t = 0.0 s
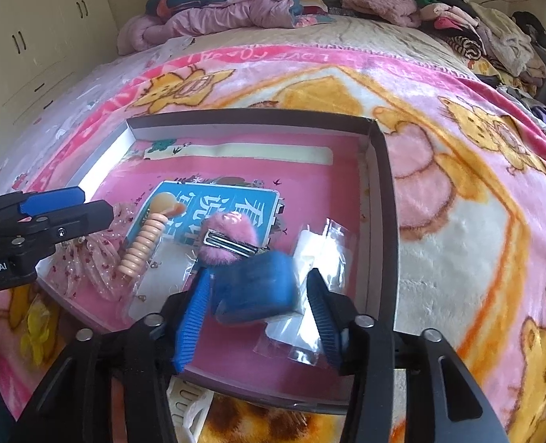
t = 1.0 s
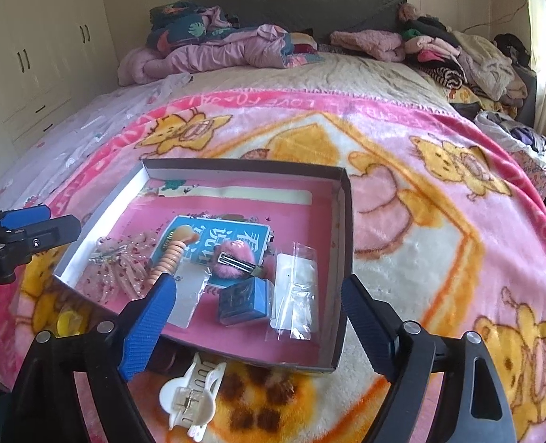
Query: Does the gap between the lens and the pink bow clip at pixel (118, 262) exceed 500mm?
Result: No.
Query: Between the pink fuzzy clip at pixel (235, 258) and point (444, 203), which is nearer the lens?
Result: The pink fuzzy clip at pixel (235, 258).
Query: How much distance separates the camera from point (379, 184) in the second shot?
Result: 317mm.
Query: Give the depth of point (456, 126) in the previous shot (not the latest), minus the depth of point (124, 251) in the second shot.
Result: 36mm.
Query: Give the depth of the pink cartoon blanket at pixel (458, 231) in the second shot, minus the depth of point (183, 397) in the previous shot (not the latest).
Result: 129mm.
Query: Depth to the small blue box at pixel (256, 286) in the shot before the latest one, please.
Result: 108mm.
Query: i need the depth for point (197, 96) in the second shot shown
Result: 587mm.
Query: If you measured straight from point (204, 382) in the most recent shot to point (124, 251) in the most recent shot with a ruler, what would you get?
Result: 157mm.
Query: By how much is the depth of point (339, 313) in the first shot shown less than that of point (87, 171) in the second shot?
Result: 317mm.
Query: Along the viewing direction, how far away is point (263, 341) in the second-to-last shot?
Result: 127mm.
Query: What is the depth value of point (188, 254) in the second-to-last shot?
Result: 158mm.
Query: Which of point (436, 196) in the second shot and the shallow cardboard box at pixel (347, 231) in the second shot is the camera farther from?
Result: Point (436, 196) in the second shot.
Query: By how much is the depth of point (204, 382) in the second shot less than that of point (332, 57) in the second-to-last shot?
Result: 288mm.
